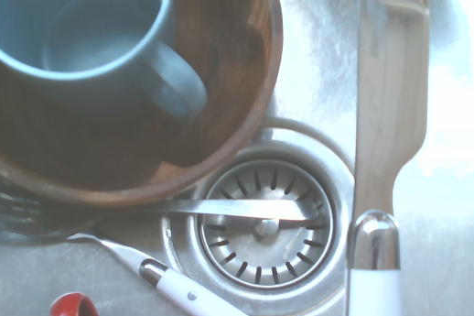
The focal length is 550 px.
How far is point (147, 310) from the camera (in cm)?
30.7
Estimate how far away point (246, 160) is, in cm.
32.9
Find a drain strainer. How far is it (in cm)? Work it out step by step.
Position in the image: (263, 254)
Opposite edges: (250, 286), (284, 162)
Span in pixels = √((284 - 250)² + (286 - 162)²) = 129 px
Physical span ≈ 7.7 cm
Depth = focal length · physical span / span in pixels = 550 · 7.7 / 129 = 32.8 cm
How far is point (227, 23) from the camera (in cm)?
32.0
